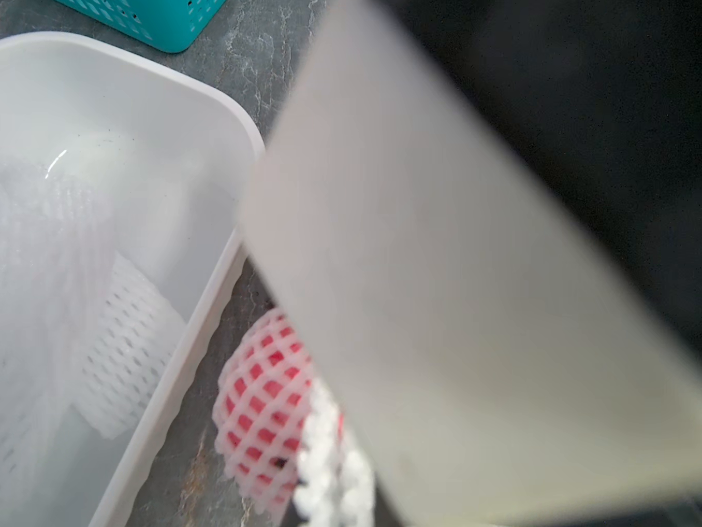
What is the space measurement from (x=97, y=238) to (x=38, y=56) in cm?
11.4

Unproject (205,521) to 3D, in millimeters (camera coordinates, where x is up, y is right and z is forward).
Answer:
(-126, -77, 176)

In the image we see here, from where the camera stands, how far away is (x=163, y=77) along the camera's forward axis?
0.178 metres

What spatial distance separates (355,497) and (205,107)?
187 mm

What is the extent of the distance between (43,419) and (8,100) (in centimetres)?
15.9

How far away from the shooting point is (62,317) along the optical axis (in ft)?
0.436

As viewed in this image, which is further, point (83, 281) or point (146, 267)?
point (146, 267)

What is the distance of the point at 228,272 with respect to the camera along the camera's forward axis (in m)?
0.155

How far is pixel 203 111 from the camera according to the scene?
0.187 meters

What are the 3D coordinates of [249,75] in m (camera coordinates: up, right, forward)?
(0.134, -0.078, 0.266)

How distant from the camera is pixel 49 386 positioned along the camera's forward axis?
0.134 metres

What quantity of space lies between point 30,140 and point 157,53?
0.111 metres

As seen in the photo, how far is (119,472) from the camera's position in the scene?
0.123 m

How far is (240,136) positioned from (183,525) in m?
0.192

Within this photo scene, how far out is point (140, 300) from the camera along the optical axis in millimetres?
172

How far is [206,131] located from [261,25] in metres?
0.137

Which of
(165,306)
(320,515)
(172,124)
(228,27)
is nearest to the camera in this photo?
(320,515)

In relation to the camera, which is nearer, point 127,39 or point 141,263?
point 141,263

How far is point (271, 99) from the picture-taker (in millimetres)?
262

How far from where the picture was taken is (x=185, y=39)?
25.1cm

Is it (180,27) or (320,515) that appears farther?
(180,27)

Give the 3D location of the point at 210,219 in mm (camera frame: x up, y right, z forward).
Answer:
(27, -91, 222)

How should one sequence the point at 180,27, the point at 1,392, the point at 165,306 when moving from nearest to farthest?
the point at 1,392
the point at 165,306
the point at 180,27
